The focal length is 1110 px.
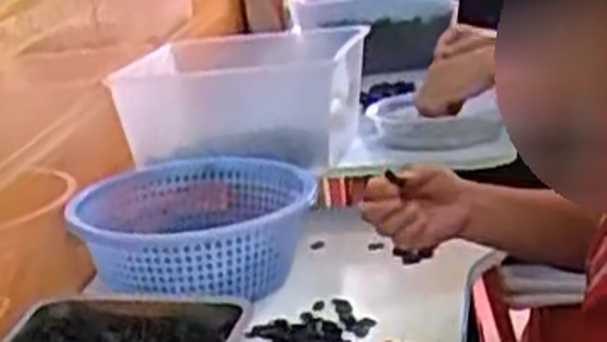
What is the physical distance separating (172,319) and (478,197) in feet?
1.078

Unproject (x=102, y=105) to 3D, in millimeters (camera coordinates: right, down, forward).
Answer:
(-257, -84, 1415)

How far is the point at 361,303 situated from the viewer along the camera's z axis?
4.076ft

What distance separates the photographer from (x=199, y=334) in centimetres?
110.5

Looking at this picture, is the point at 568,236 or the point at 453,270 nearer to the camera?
the point at 568,236

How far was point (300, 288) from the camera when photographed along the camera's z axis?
1227mm

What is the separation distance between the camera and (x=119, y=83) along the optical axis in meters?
1.531

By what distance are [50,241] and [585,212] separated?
58.7cm

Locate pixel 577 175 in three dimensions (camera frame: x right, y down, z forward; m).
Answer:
(0.256, 0.005, 1.078)

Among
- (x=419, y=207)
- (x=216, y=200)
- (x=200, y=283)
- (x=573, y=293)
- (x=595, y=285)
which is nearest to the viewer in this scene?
(x=595, y=285)

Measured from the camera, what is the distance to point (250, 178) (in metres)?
1.385

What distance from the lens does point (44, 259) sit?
127.3cm

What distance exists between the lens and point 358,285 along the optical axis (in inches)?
50.89

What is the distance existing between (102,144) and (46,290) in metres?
0.258

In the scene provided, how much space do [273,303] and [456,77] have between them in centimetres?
52.3

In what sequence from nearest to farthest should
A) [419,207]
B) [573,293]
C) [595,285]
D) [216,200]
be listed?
[595,285] < [419,207] < [216,200] < [573,293]

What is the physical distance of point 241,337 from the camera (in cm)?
112.3

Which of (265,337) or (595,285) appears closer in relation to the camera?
(595,285)

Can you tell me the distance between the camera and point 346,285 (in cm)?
127.4

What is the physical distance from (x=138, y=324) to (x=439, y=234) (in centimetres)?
31.3

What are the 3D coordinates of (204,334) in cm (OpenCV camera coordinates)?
(-9.9, 16.4, 110.3)

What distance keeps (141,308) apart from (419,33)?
1117 mm

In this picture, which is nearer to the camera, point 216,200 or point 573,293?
point 216,200
